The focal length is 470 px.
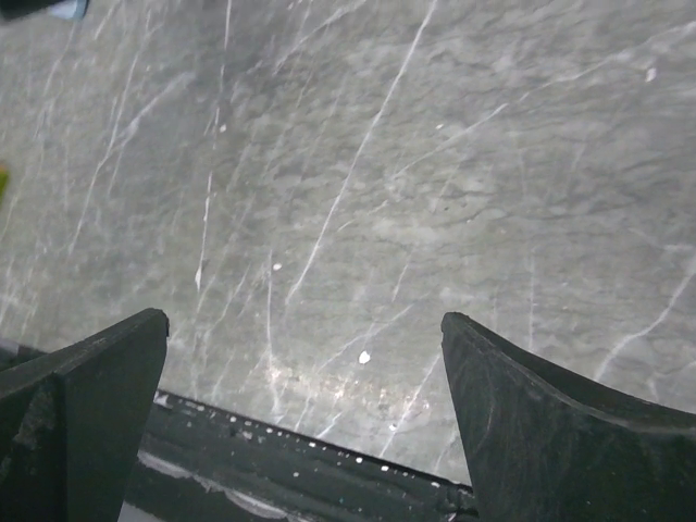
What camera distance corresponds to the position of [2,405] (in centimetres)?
7.1

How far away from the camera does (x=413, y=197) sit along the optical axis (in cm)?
35.3

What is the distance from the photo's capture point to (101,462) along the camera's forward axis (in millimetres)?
103

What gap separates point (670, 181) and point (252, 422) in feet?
1.148

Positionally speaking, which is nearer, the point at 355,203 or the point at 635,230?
the point at 635,230

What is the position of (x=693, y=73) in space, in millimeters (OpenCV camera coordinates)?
(203, -110, 287)

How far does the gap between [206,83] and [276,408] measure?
30.6 centimetres

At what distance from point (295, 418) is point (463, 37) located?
0.319 meters

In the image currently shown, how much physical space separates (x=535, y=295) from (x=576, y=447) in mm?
260

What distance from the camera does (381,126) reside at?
36.6 cm

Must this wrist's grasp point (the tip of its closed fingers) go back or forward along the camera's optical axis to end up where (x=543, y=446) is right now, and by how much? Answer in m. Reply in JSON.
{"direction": "back", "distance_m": 0.067}

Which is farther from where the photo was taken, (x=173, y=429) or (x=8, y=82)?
(x=8, y=82)

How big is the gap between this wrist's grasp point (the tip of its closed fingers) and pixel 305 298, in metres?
0.239

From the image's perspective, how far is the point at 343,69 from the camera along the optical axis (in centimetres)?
38.1

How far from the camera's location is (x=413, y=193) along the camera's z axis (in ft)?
1.158

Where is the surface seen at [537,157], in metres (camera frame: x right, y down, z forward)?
(0.125, -0.069, 0.320)

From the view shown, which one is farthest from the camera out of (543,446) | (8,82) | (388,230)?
(8,82)

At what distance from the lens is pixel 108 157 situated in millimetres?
493

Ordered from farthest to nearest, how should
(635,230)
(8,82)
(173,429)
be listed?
(8,82) → (173,429) → (635,230)

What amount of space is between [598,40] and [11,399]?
357 millimetres

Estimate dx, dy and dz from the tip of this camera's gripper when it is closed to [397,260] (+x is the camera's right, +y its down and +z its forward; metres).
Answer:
(0.051, -0.018, 0.208)

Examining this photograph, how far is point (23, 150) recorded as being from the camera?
0.558 metres

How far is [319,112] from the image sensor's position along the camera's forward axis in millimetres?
389

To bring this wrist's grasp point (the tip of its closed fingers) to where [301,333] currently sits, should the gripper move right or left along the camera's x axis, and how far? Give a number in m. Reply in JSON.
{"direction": "left", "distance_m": 0.024}

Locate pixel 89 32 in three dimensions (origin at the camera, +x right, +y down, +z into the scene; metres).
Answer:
(-0.295, -0.261, 0.516)

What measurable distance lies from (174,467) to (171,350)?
0.354 feet

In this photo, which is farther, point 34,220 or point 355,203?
point 34,220
